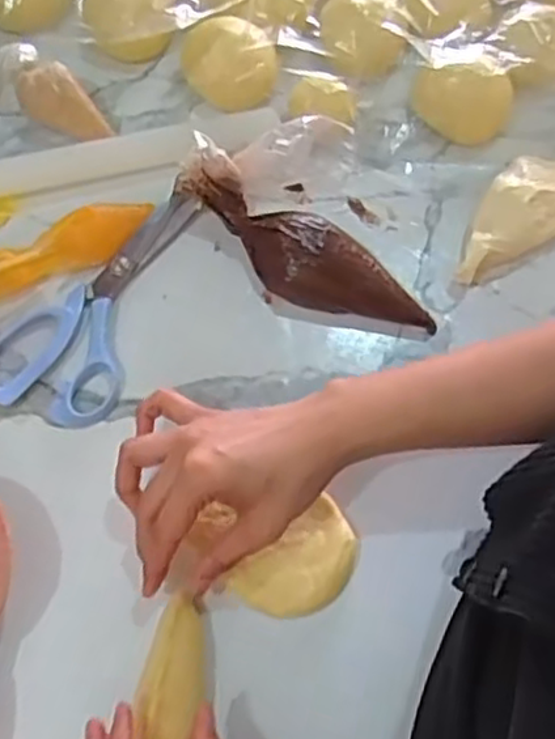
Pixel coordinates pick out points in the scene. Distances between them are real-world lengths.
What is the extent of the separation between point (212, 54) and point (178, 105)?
2.24 inches

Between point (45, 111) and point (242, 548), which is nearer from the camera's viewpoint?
point (242, 548)

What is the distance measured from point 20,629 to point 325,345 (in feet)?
0.783

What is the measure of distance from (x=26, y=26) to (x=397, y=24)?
281 millimetres

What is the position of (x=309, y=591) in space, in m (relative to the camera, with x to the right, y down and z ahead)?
(0.018, 0.119, 0.474)

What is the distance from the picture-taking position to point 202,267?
0.551 m

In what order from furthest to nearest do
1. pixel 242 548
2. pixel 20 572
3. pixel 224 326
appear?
pixel 224 326
pixel 20 572
pixel 242 548

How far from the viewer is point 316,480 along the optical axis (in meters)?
0.432

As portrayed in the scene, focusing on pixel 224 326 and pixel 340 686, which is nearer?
pixel 340 686

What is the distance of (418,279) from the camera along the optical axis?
55.7 cm

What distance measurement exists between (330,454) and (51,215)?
0.884 feet

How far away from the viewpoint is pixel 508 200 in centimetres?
54.2

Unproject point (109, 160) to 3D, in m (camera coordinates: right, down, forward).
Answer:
(-0.118, -0.148, 0.561)

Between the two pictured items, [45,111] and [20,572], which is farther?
[45,111]

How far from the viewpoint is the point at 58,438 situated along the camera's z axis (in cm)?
51.1

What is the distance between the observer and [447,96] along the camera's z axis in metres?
0.575

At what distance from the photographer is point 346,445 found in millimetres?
434

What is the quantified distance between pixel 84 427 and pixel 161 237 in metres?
0.137

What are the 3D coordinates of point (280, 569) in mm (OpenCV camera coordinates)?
(2, 108, 478)

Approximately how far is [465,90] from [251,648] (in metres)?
0.398

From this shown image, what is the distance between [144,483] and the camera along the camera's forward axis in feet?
1.563

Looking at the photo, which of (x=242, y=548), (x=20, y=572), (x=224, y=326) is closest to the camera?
(x=242, y=548)

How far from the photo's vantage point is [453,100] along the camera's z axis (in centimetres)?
57.8
